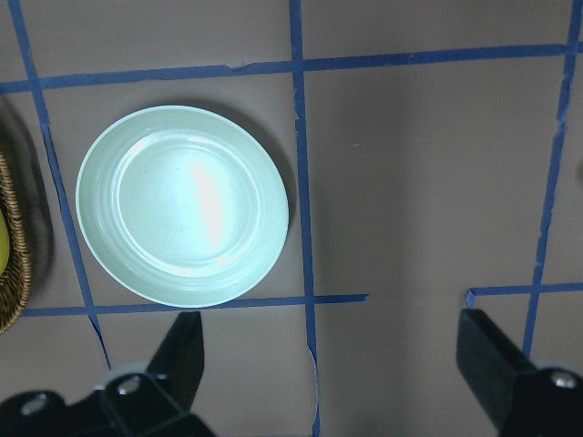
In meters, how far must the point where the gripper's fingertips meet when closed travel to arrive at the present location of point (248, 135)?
0.246

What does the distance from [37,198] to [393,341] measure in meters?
0.397

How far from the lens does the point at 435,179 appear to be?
0.408 m

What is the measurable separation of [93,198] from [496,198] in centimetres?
38.5

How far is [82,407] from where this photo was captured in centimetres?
10.0

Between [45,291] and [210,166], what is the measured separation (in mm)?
234

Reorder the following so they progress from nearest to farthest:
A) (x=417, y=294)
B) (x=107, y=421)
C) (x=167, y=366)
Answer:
(x=107, y=421)
(x=167, y=366)
(x=417, y=294)

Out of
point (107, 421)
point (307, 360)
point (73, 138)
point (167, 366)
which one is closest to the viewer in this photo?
point (107, 421)

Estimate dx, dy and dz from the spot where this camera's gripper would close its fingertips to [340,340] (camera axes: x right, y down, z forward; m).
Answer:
(0.034, 0.097, 0.311)

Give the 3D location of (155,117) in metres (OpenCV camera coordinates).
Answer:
(-0.126, -0.087, 0.374)

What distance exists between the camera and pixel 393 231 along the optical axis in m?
0.426

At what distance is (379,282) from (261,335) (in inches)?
5.57

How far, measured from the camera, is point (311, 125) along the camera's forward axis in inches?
15.42

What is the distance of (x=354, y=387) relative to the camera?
1.617ft

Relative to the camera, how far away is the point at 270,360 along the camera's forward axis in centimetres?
48.1

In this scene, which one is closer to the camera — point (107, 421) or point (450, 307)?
point (107, 421)

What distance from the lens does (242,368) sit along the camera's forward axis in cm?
48.5

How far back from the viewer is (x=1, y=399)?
1.651ft

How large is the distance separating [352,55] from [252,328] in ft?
0.970

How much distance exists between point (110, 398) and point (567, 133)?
17.02 inches

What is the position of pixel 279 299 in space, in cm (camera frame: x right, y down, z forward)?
(-2.1, 8.8, 45.4)

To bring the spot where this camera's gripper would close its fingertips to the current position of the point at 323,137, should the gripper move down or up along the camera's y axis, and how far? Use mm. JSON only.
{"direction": "up", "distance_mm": 112}

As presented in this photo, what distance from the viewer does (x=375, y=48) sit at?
37.0 cm

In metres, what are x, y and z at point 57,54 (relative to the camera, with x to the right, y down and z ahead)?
(-0.212, -0.144, 0.374)

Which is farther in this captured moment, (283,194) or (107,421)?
(283,194)

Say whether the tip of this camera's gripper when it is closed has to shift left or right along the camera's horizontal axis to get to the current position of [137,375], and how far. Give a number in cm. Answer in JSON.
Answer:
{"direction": "left", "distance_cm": 5.1}

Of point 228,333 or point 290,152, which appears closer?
point 290,152
